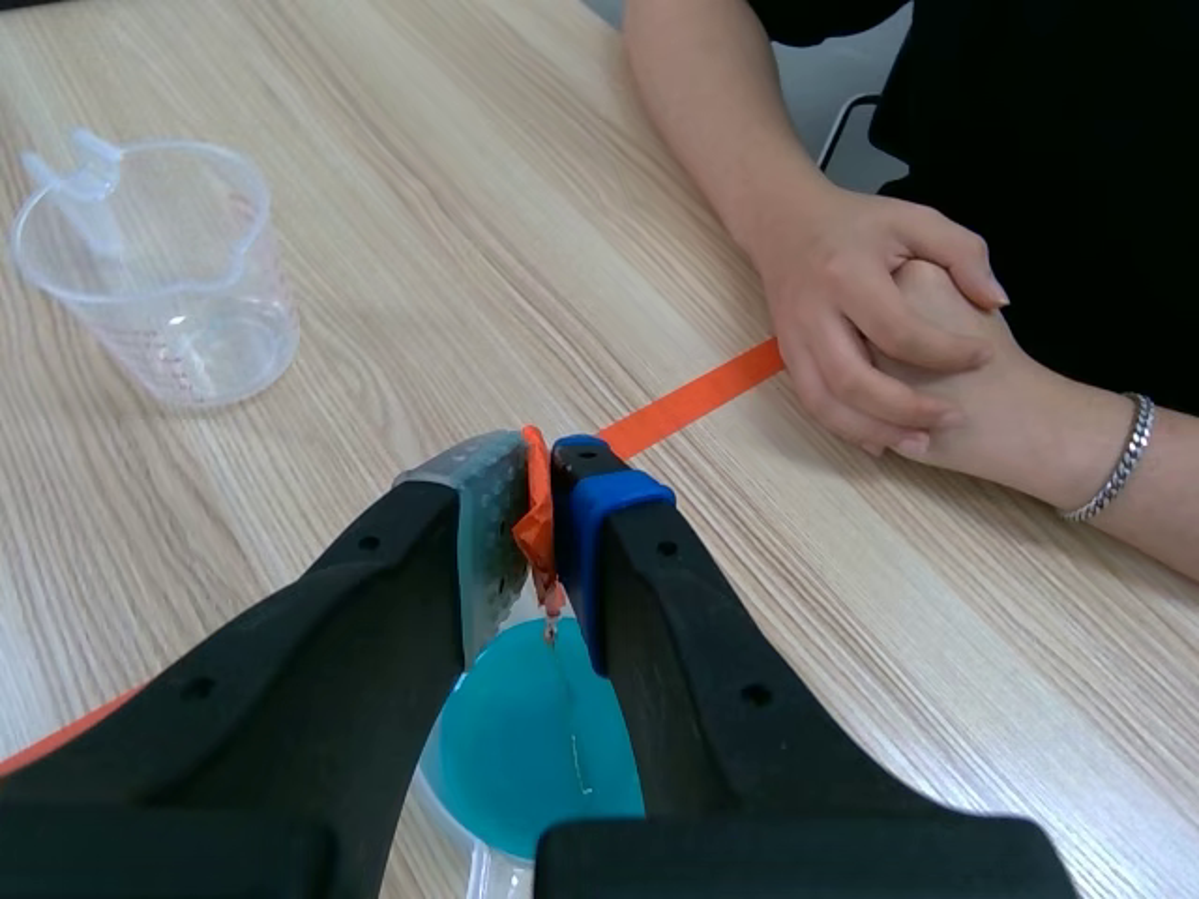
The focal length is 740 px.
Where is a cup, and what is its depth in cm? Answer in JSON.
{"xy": [152, 242], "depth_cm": 33.2}
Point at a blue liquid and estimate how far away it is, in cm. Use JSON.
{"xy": [534, 753], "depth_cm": 25.1}
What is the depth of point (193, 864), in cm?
4.2
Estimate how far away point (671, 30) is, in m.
0.467
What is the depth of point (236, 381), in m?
0.324
